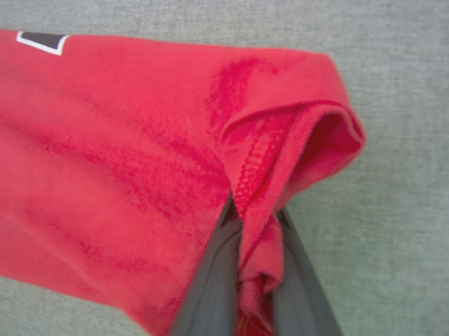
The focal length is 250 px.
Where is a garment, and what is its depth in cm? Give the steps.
Position in the image: (76, 146)
Opposite edges: (124, 311), (146, 39)
Span in the image = √((146 - 124)² + (311 - 39)²) = 273 px
Physical span ≈ 13.0 cm
Depth = focal length · physical span / span in the image = 250 · 13.0 / 273 = 11.9 cm
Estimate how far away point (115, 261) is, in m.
0.122
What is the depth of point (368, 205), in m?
0.104
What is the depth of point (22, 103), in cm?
13.2
